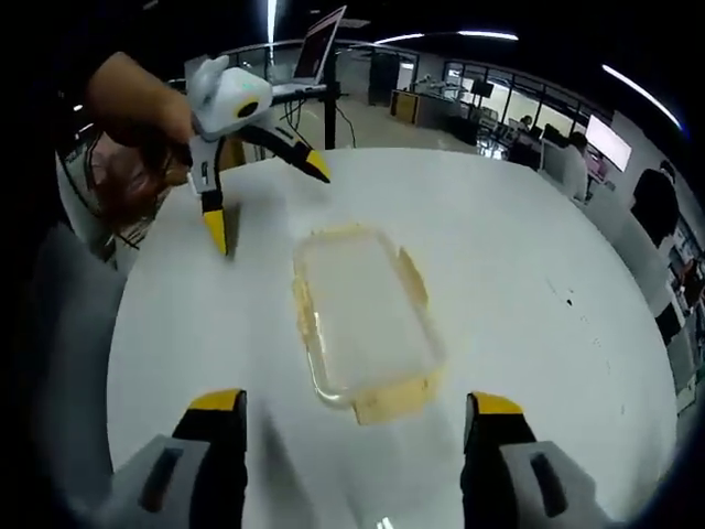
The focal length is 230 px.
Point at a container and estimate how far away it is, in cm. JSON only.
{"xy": [357, 314], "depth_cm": 20.5}
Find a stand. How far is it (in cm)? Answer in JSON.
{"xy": [331, 117], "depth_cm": 61.1}
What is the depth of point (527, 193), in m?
0.457
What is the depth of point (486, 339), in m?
0.195
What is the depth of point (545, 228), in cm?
35.1
